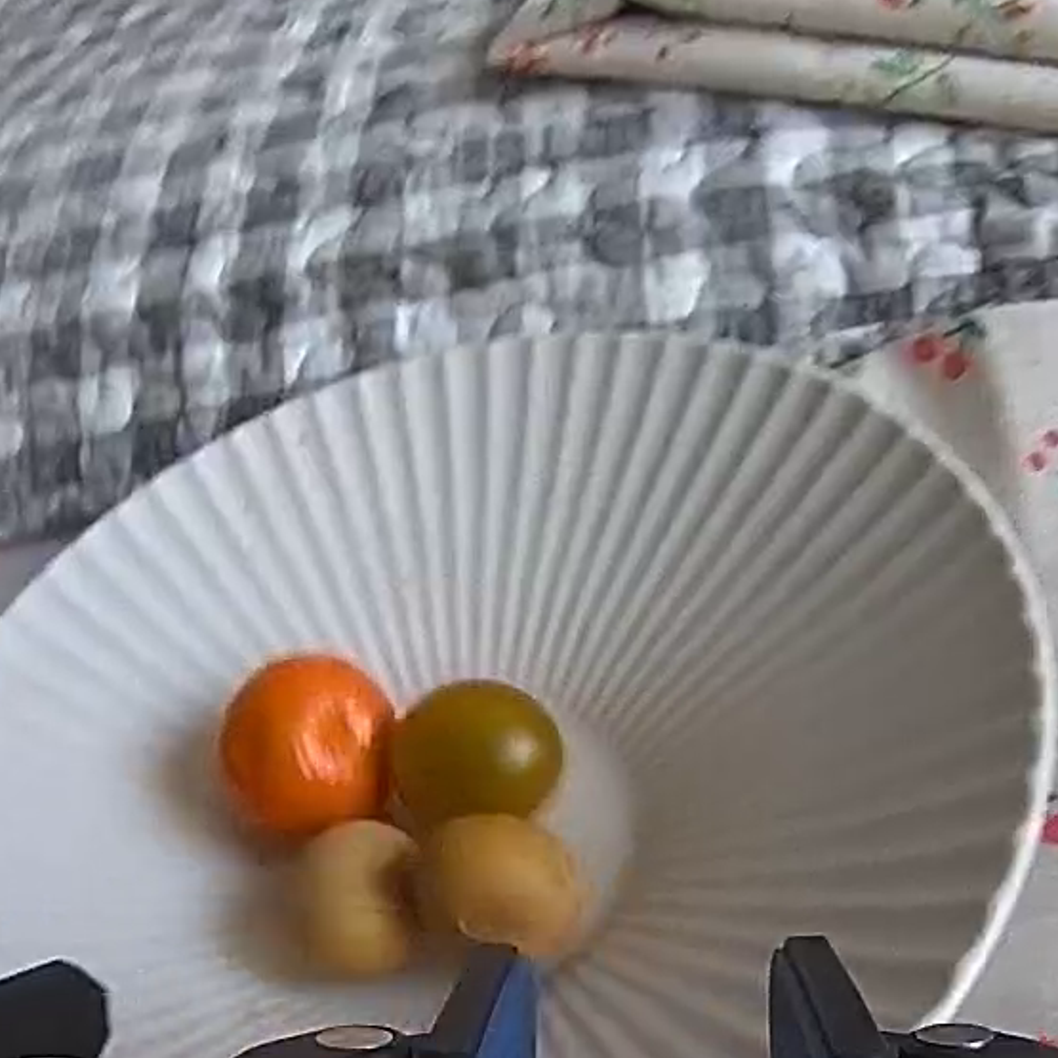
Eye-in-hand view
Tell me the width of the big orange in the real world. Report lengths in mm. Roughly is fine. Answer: I'd estimate 31 millimeters.
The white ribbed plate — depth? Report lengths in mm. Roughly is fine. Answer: Maybe 253 millimeters.
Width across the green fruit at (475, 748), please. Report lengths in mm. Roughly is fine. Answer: 31 millimeters wide.
